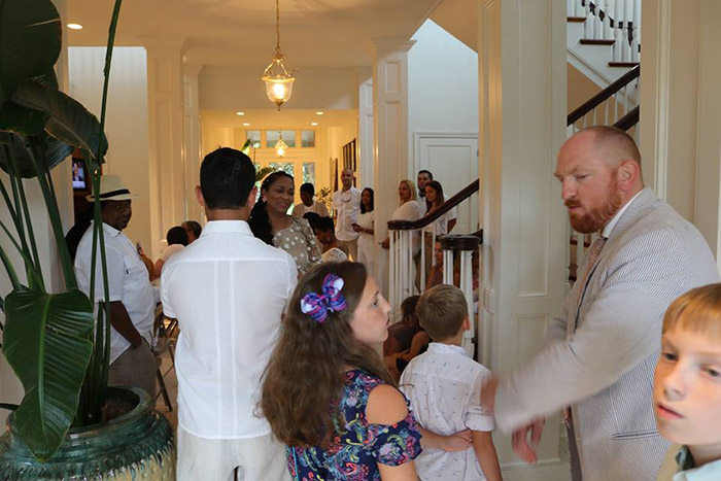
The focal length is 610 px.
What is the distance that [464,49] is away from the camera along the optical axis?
9.96 metres

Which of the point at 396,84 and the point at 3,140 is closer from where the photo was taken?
the point at 3,140

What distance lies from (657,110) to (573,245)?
3336 mm

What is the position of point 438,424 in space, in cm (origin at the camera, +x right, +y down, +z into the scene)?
(29, 69, 231)

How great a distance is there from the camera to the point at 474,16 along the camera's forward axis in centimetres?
618

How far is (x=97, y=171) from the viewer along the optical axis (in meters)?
1.83

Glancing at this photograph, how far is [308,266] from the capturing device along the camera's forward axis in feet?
10.3

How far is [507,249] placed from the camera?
3.26 meters

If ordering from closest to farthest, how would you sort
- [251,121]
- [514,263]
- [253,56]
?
1. [514,263]
2. [253,56]
3. [251,121]

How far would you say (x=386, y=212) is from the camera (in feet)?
23.9

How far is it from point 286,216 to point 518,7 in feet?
5.38

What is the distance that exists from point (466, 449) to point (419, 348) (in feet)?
4.07

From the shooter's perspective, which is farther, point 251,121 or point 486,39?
point 251,121

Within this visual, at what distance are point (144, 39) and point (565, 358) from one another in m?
6.82

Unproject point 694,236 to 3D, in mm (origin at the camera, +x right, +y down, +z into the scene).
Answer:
(833, -10, 1531)

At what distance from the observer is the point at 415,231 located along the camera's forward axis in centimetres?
524

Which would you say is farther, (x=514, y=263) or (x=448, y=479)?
(x=514, y=263)

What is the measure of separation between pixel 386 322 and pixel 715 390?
2.68 feet

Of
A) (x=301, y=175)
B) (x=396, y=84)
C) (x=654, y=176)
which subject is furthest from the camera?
(x=301, y=175)

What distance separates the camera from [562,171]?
5.76ft

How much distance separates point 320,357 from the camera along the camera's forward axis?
4.81ft

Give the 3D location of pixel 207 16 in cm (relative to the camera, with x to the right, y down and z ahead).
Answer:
(-158, -230, 632)

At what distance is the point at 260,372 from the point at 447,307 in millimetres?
875
